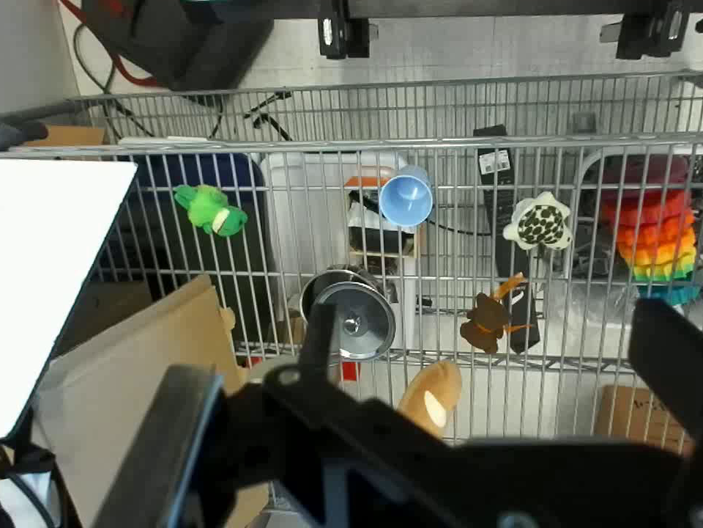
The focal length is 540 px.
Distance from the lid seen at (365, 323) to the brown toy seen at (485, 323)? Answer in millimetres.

129

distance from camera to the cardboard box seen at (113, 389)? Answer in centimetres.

55.6

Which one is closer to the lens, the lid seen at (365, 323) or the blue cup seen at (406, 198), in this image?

blue cup

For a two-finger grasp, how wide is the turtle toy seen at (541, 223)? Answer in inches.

2.3

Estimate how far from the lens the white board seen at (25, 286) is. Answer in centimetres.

53.2

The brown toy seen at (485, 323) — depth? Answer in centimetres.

57.4

